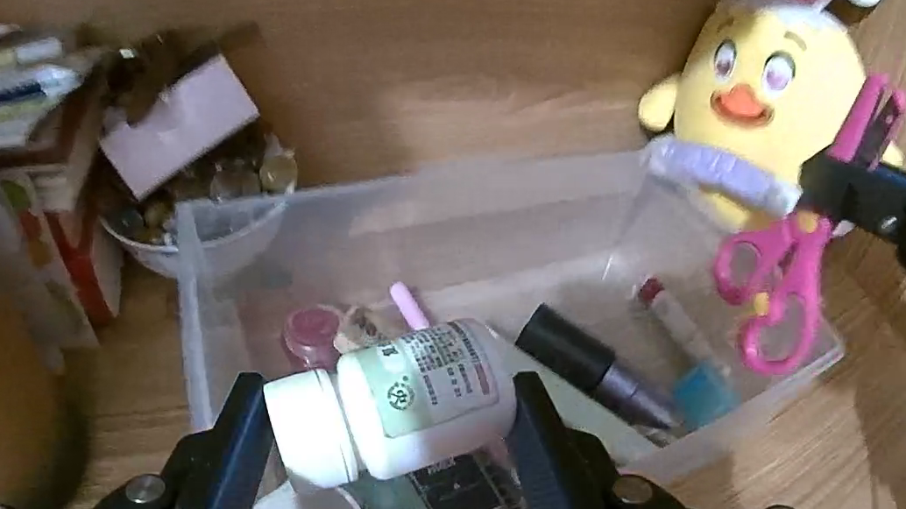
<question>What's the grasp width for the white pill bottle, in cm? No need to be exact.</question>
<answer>3 cm</answer>
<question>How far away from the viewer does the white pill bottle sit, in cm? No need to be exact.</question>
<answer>10 cm</answer>
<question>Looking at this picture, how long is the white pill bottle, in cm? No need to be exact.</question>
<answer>5 cm</answer>
